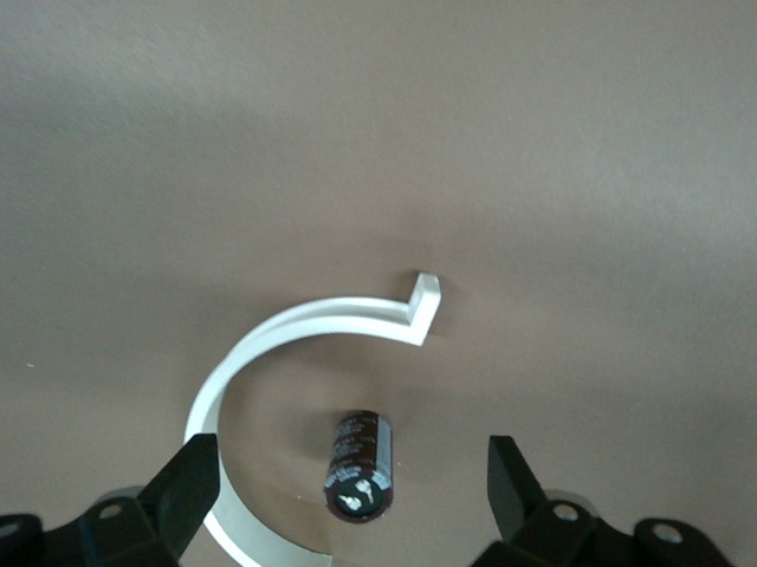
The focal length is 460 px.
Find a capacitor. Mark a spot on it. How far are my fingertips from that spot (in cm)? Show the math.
Where the fingertips would meet: at (353, 461), depth ≈ 16.4 cm
Capacitor: at (358, 489), depth ≈ 19.1 cm
Forward = object depth - fingertip depth = 19.1 - 16.4 = 2.7 cm
Right of the fingertips ≈ 0.1 cm
Down from the fingertips ≈ 2.2 cm
Distance = √(forward² + right² + down²) = √(2.7² + 0.1² + 2.2²) = 3.5 cm
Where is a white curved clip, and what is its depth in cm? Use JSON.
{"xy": [248, 540], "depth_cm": 23.6}
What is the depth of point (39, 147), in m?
0.20
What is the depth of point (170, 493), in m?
0.12
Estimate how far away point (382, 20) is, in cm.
18.4
